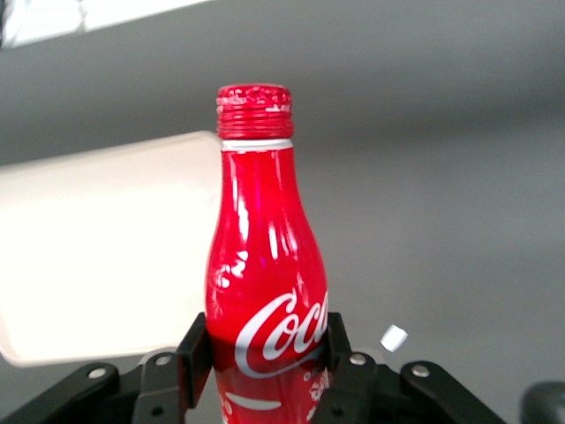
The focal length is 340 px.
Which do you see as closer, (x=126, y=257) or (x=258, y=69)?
(x=258, y=69)

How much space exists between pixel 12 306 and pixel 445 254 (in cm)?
57.5

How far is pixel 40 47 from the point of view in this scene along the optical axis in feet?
1.42

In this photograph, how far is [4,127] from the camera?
1.467 feet

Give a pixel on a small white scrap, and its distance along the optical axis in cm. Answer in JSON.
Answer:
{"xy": [394, 336], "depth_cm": 41.1}

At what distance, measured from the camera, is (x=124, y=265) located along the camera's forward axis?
0.44 m

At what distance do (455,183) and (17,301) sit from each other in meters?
0.59

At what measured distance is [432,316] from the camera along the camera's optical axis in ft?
1.33

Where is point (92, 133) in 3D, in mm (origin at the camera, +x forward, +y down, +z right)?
(433, -101, -249)

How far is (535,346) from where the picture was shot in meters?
0.39

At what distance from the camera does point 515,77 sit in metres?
0.37

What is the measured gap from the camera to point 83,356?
461 millimetres

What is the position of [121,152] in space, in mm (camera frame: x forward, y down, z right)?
(431, -77, -210)

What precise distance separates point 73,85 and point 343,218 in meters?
0.38

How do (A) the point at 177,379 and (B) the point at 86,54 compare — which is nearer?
(A) the point at 177,379

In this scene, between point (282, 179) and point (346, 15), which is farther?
point (346, 15)

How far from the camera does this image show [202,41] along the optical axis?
1.335 ft

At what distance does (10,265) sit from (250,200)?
509mm
